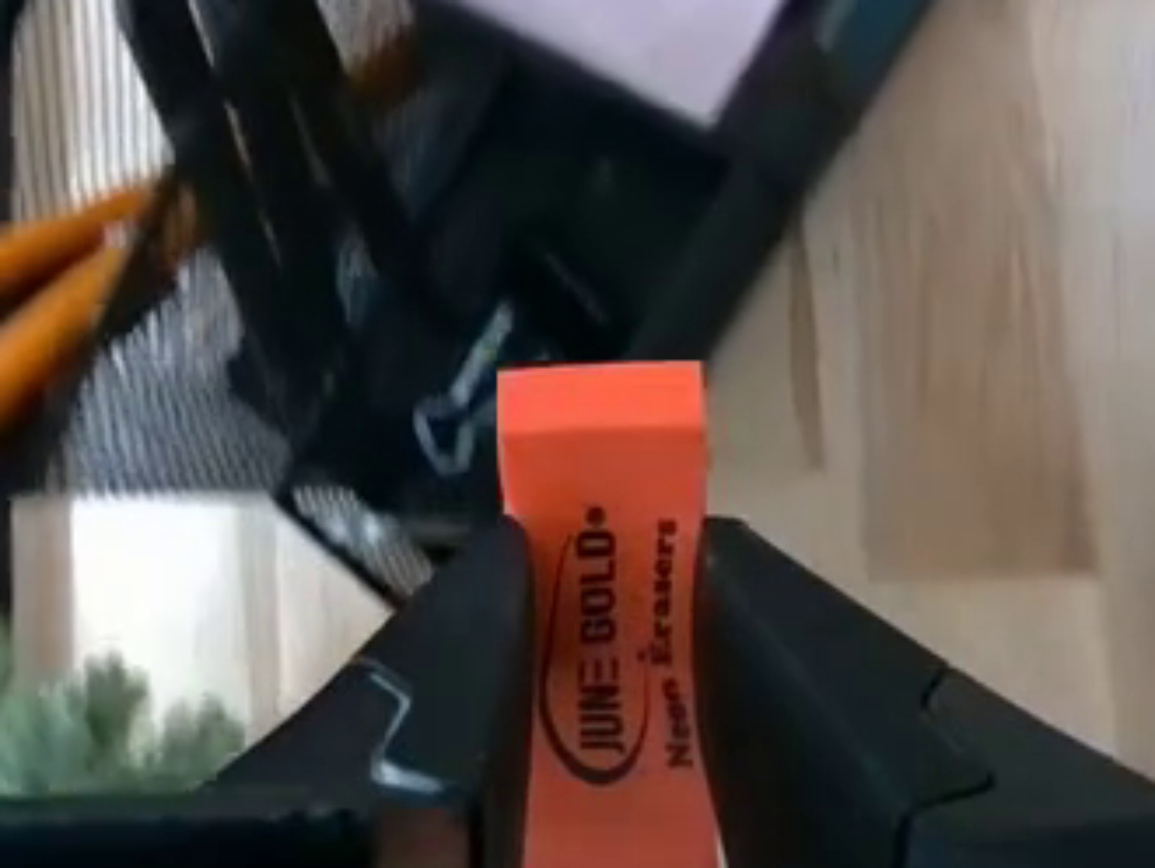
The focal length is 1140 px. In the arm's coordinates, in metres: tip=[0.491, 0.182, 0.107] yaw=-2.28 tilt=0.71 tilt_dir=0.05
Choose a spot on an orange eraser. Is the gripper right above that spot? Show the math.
Orange eraser: pixel (607, 603)
Going straight down, the gripper lands at: (637, 582)
Gap right in the picture ≈ 0.002 m
Gap up in the picture ≈ -0.001 m
Picture right, in the arm's axes = (cos(yaw), sin(yaw)) = (cos(-2.28), sin(-2.28)) = (-0.651, -0.759)
Picture up, in the arm's axes = (-sin(yaw), cos(yaw)) = (0.759, -0.651)
Move = gap right · picture right + gap up · picture up = 0.002 · (-0.651, -0.759) + (-0.001) · (0.759, -0.651) = (-0.002, -0.001) m
Target = tip + move = (0.491, 0.182) + (-0.002, -0.001) = (0.489, 0.181) m
Distance to move = √((-0.002)² + (-0.001)²) = 0.002 m
Lined up (within 0.02 m)? 0.002 < 0.02, so yes
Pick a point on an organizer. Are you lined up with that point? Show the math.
Organizer: pixel (561, 271)
Going straight down, the gripper lands at: (637, 582)
Gap right in the picture ≈ -0.057 m
Gap up in the picture ≈ 0.057 m
Picture right, in the arm's axes = (cos(yaw), sin(yaw)) = (cos(-2.28), sin(-2.28)) = (-0.651, -0.759)
Picture up, in the arm's axes = (-sin(yaw), cos(yaw)) = (0.759, -0.651)
Move = gap right · picture right + gap up · picture up = -0.057 · (-0.651, -0.759) + 0.057 · (0.759, -0.651) = (0.080, 0.006) m
Target = tip + move = (0.491, 0.182) + (0.080, 0.006) = (0.571, 0.188) m
Distance to move = √(0.080² + 0.006²) = 0.080 m
Lined up (within 0.02 m)? 0.080 ≥ 0.02, so no
